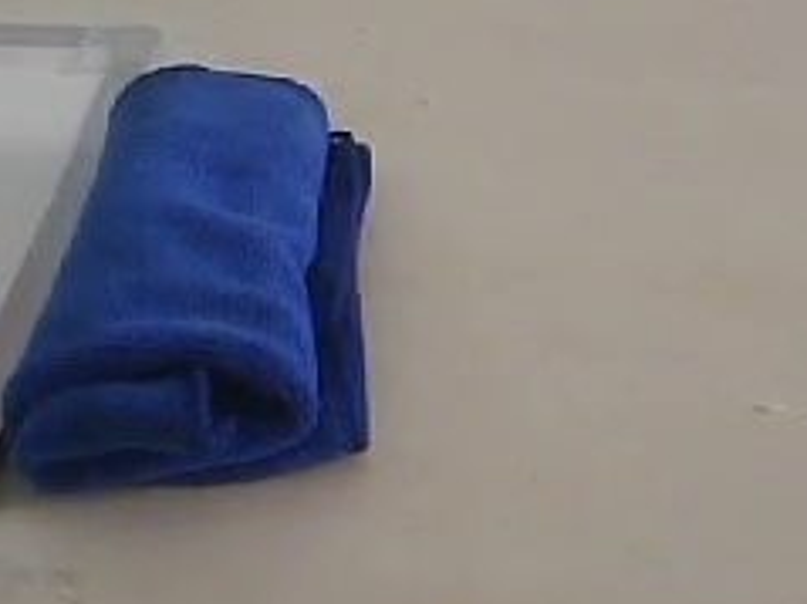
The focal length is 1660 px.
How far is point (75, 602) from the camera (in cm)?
36.7
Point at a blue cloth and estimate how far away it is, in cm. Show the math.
Location: (187, 275)
Endpoints: (60, 277), (361, 281)
Apparent size = √((361 - 60)² + (281 - 277)²) = 301 px
True size ≈ 7.8 cm
Distance from the camera = focal length · true size / apparent size = 1660 · 7.8 / 301 = 43.0 cm
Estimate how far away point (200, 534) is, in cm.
38.5
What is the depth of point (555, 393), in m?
0.428
